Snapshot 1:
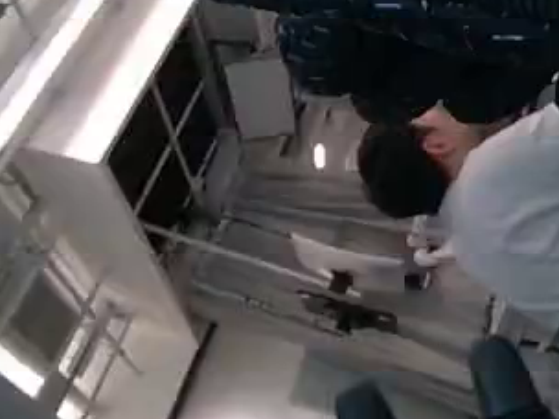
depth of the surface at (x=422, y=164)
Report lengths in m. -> Approximately 1.25 meters
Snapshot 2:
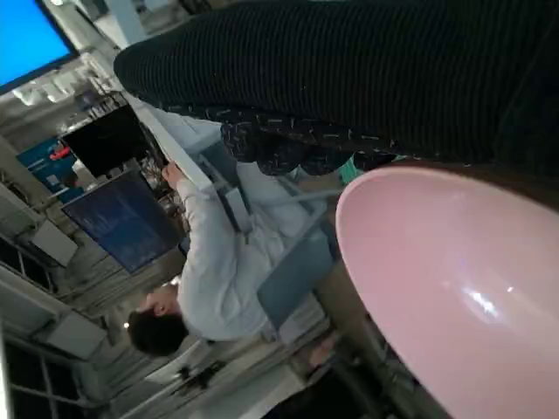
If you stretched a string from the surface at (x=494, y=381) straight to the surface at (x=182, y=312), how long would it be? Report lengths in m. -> Approximately 1.07 meters
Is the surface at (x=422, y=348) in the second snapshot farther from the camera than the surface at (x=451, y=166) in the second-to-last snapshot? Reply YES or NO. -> NO
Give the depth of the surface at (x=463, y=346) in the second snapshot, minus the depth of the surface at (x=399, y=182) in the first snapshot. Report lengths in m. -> -1.06 meters
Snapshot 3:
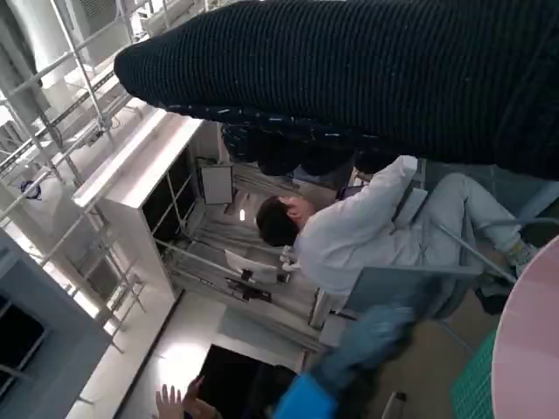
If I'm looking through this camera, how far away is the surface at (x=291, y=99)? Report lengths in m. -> Approximately 0.07 meters
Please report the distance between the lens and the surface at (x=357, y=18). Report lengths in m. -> Approximately 0.07 meters
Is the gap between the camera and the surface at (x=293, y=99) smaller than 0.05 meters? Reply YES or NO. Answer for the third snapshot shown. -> NO
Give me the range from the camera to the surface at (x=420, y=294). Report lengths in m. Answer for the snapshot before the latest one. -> Approximately 0.21 meters
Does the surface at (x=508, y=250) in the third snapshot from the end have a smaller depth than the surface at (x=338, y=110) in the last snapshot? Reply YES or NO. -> NO
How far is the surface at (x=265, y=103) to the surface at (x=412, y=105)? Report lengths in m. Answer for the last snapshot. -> Approximately 0.03 meters
